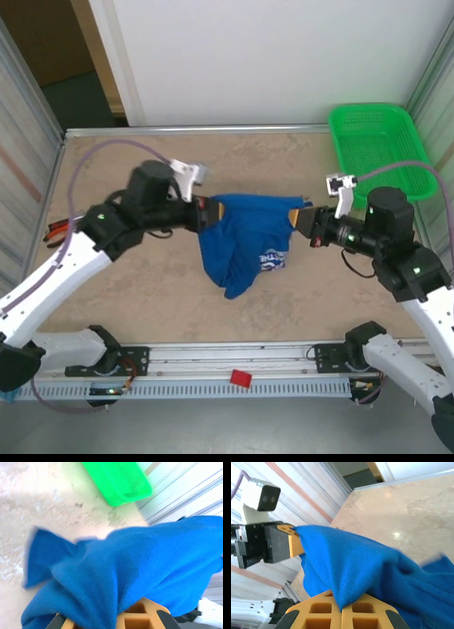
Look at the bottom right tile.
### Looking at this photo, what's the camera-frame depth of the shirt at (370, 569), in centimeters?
8.3 centimeters

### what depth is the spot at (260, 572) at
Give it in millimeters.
735 millimeters

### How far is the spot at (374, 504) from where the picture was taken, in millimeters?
688 millimeters

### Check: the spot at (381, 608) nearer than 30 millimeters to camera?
no

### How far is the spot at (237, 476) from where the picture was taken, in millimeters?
610 millimeters

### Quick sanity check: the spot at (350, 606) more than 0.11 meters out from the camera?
no

